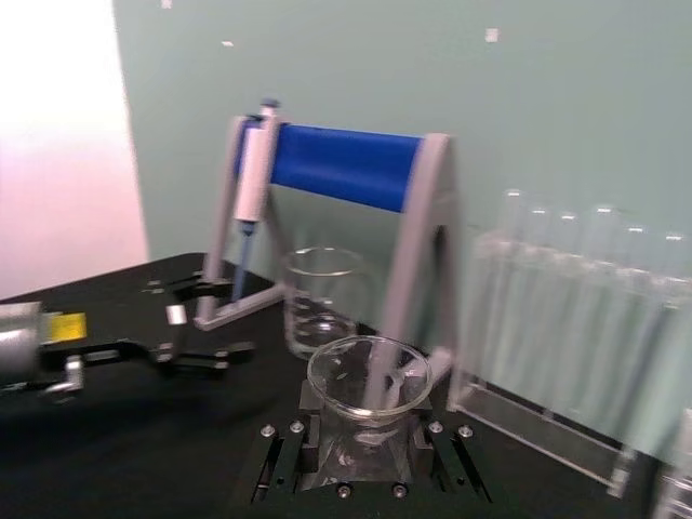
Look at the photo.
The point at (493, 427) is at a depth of 41.2 cm.
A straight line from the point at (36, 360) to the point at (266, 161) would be 28.4 cm long.
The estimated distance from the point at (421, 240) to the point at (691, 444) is 27.6 cm.
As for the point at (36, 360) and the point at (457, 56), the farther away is the point at (457, 56).
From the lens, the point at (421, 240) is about 36.9 cm away.
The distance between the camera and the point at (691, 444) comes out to 34.6 cm.
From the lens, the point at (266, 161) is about 47.1 cm away.
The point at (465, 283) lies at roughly 47.5 cm from the camera.
